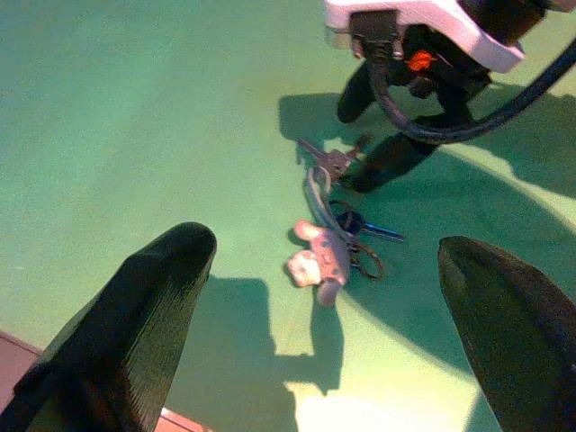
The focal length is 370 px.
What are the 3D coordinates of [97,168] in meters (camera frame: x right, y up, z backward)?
(-0.147, 0.038, -0.282)

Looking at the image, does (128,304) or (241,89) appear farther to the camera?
(241,89)

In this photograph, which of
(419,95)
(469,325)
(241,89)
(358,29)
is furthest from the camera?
(241,89)

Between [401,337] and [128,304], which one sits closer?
[128,304]

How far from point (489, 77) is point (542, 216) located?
0.12 meters

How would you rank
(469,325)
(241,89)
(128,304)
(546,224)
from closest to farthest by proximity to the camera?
(128,304) < (469,325) < (546,224) < (241,89)

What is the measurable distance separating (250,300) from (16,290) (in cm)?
15.6

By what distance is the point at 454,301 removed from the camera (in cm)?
9.3

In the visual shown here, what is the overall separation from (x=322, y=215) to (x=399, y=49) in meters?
0.12

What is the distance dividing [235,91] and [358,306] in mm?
202

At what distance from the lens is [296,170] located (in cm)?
26.8

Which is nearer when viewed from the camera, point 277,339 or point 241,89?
point 277,339

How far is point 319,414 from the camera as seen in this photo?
200 millimetres

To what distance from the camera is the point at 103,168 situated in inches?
11.09

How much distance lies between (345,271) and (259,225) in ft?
0.22

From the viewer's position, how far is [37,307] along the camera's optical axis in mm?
236

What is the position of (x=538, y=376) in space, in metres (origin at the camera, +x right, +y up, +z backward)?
(0.043, -0.027, -0.064)

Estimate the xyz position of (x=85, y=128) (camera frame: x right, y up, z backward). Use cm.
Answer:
(-16.9, 7.4, -30.3)

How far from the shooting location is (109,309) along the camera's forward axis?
63 millimetres

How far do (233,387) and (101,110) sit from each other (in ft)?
0.82

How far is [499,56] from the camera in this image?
0.503ft

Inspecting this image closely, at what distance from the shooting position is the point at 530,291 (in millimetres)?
70

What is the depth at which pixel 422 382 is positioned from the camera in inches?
8.02
